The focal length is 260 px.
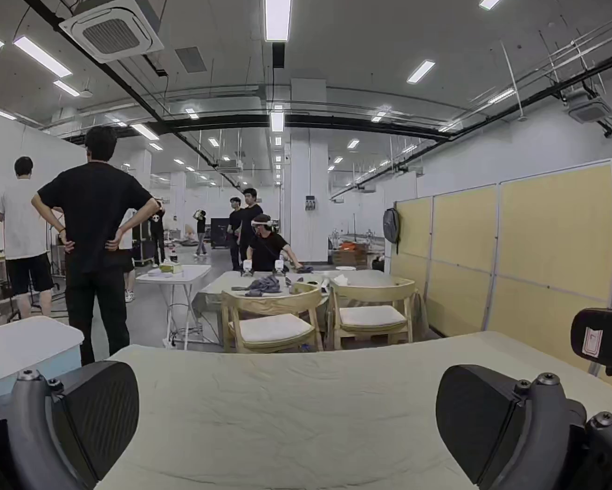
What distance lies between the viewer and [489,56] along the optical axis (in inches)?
168.53

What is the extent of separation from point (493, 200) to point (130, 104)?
7.803 metres

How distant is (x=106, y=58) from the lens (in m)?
2.223

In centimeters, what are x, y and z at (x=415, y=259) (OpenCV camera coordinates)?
(128.1, 17.6, 295.6)

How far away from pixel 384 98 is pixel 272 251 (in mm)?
6678

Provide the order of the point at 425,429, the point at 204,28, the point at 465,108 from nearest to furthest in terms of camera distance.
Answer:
the point at 425,429 < the point at 204,28 < the point at 465,108

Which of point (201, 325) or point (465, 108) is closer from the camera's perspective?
point (201, 325)

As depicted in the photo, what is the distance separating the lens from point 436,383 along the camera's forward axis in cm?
84.9

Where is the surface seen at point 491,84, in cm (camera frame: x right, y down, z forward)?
(535.2, -444.0, 542.4)

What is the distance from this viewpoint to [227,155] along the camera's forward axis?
7.954 metres

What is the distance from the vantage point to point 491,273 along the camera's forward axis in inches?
66.30

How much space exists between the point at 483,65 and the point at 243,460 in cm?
805.0

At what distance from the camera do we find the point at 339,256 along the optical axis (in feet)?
22.865

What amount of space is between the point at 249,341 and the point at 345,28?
6063 millimetres

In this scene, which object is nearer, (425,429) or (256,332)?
(425,429)

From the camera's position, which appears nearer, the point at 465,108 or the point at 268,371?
the point at 268,371

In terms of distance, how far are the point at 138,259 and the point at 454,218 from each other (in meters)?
6.711

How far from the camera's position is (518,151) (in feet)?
16.728

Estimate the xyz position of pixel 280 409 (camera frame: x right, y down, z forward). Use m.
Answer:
(-0.074, 0.536, 0.755)

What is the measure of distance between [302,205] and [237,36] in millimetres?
4516

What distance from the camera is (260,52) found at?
521.8 cm

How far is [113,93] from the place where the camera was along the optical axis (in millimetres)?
5380

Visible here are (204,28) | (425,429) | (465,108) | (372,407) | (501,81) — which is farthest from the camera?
(465,108)
